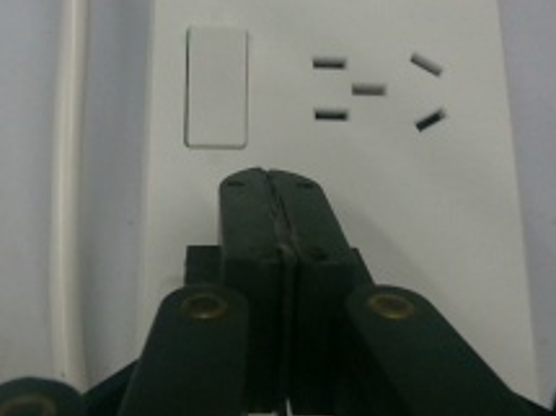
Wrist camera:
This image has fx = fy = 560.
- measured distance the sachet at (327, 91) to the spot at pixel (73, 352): no sachet visible
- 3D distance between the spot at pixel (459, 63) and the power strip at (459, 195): 3.2 centimeters
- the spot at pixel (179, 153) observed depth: 12.6 centimeters
